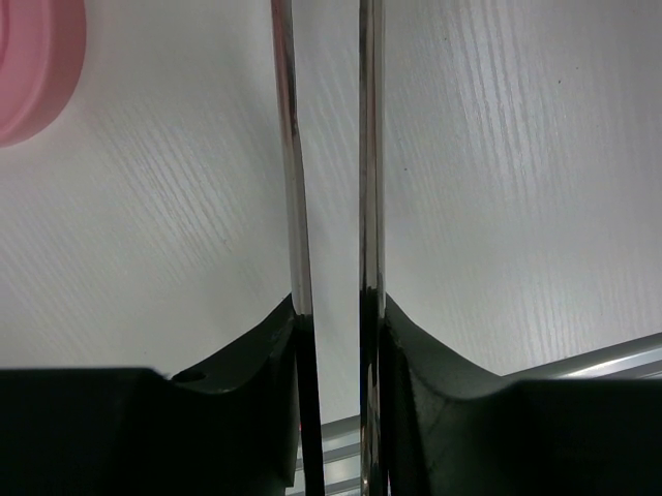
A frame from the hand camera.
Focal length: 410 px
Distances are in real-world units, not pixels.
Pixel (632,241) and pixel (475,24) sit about 127 millimetres from each other.
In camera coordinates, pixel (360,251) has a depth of 195 millimetres.
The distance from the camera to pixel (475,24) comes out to 154 millimetres.
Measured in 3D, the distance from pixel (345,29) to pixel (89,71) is 104 millimetres.
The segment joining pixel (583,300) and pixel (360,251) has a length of 119 millimetres.
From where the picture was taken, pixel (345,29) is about 155 millimetres away.
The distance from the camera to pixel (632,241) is 191 millimetres.
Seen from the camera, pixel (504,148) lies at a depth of 173 millimetres.
